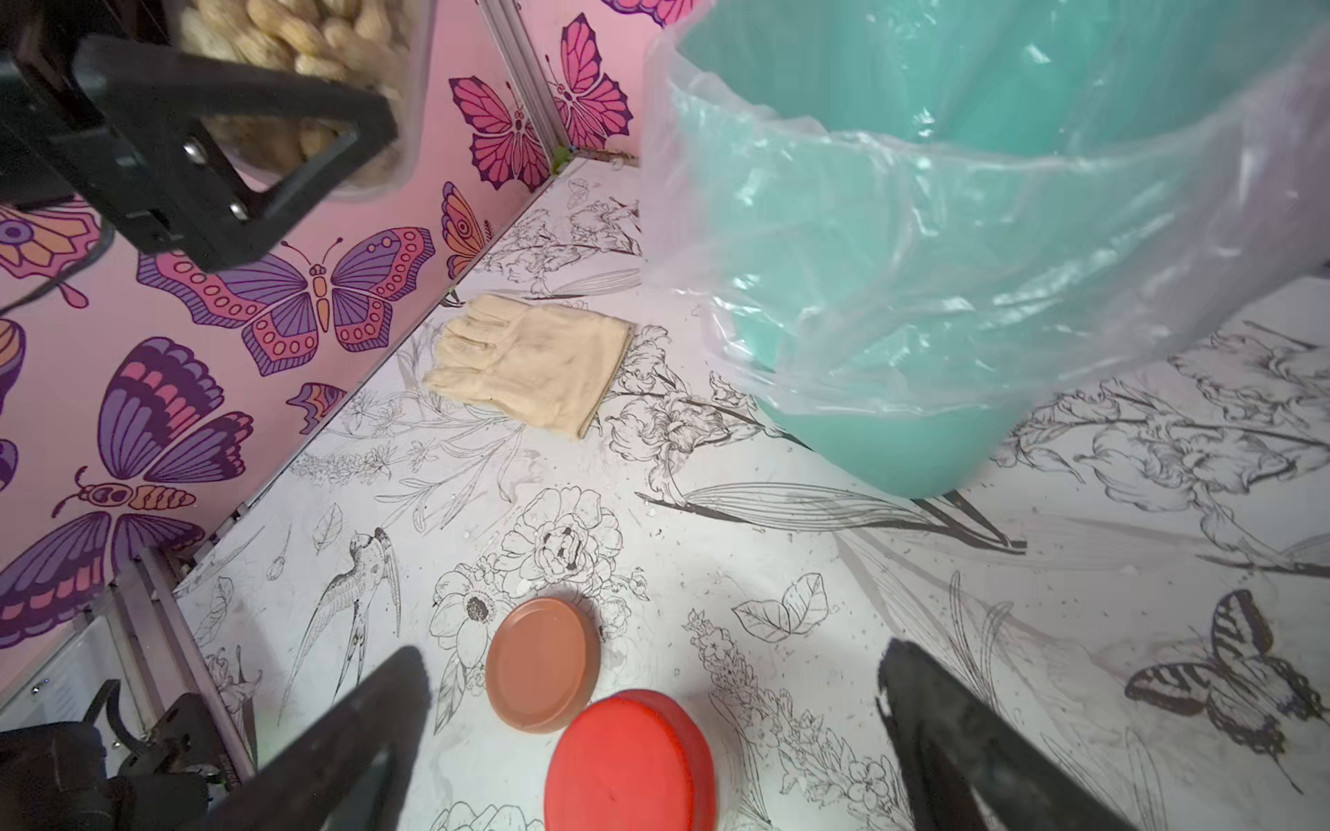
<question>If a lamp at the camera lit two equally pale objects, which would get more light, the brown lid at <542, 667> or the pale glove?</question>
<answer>The brown lid</answer>
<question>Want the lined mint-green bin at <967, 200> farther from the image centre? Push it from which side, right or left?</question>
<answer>Left</answer>
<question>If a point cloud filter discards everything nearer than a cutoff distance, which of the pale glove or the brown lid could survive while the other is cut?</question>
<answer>The pale glove</answer>
